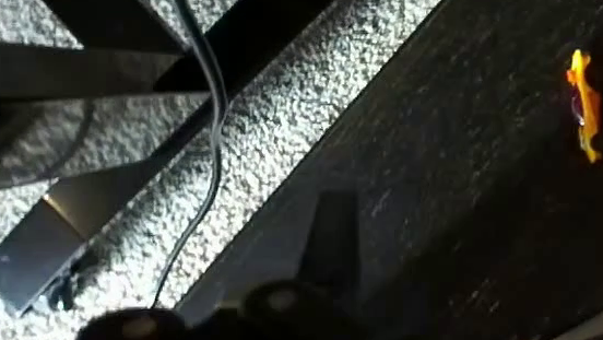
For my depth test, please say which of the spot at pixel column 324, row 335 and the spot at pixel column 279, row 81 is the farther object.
The spot at pixel column 279, row 81.

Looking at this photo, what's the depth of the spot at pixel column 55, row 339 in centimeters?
113.1 centimetres.

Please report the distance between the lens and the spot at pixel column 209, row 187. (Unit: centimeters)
103.4 centimetres.

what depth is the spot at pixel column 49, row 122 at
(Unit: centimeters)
58.7 centimetres.

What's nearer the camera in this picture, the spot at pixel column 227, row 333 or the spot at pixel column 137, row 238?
The spot at pixel column 227, row 333.

